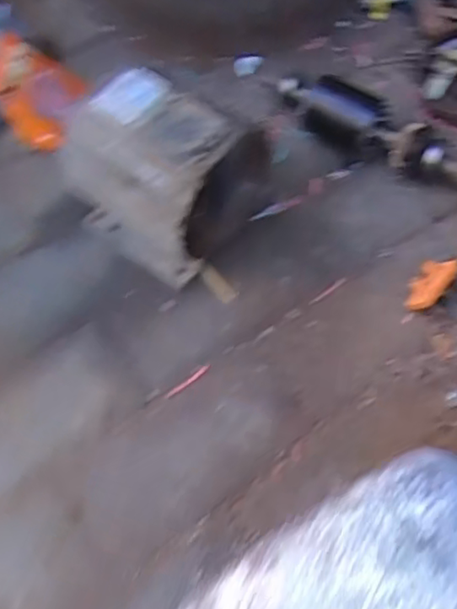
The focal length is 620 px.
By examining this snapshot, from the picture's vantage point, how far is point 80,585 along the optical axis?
2.032ft

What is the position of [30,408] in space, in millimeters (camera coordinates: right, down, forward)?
(-205, 108, 686)

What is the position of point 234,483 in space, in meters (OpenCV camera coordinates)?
(0.008, 0.181, 0.641)

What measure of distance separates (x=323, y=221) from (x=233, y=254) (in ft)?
0.413

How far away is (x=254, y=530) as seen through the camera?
60.8cm

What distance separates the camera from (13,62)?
79.0 cm

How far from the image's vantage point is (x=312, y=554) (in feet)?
1.189

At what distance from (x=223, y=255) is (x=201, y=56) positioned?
372 mm

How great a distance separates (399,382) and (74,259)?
40.0cm

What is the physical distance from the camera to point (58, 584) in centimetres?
62.1

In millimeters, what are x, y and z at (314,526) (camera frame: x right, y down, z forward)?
(53, 133, 376)

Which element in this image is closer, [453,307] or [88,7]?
[453,307]

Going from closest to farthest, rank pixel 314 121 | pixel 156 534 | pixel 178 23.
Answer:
pixel 156 534
pixel 314 121
pixel 178 23

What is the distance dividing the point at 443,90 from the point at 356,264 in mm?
294

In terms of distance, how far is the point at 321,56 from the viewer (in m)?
0.868

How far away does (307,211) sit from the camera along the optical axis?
0.771 m

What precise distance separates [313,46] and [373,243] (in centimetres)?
34.3

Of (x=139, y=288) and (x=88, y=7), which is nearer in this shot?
(x=139, y=288)

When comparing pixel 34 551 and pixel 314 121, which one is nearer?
pixel 34 551

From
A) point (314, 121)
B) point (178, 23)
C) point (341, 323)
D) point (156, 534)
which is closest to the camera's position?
point (156, 534)

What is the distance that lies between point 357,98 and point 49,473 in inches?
21.91

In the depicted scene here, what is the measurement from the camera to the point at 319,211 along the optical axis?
30.36 inches

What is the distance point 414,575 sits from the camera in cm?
35.0
